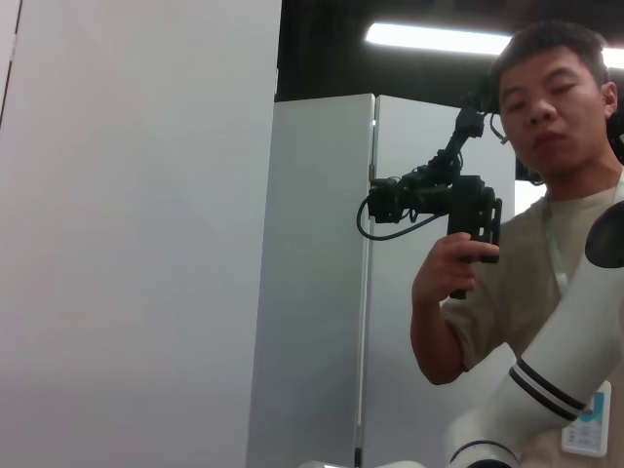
(1) Report the point-to-point distance between point [245, 295] and the person at [546, 244]. Answer in a sentence.
Solution: distance from point [245, 295] to the person at [546, 244] is roughly 47.2 centimetres
(2) What depth does the camera see the person at [546, 244] at? Tell me briefly.
Solution: The scene depth at the person at [546, 244] is 92.9 centimetres.
(3) Which of the two, point [291, 29] or point [468, 358], is further from the camera? Answer in a sentence.
Solution: Of point [291, 29] and point [468, 358], the one farther from the camera is point [291, 29].
(4) Say the depth of point [131, 227]. Tell me briefly.
Solution: Point [131, 227] sits 85.5 centimetres from the camera.
(5) Measure point [233, 18] to point [437, 391], straight line. Tell me briefly.
Solution: The 3D distance between point [233, 18] and point [437, 391] comes to 90.7 centimetres.
(6) So how much further back is point [282, 386] than point [245, 295], then? Answer in a sentence.
Solution: The depth offset of point [282, 386] relative to point [245, 295] is 52.9 centimetres.
(7) Note to self: check how much farther point [437, 391] is from the camera than point [233, 18]. Answer in a sentence.
Solution: Compared with point [233, 18], point [437, 391] is farther from the lens by 42.1 centimetres.
(8) Point [131, 227] to point [282, 386], how far? Tell me briefly.
Solution: distance from point [131, 227] to point [282, 386] is roughly 68.4 centimetres
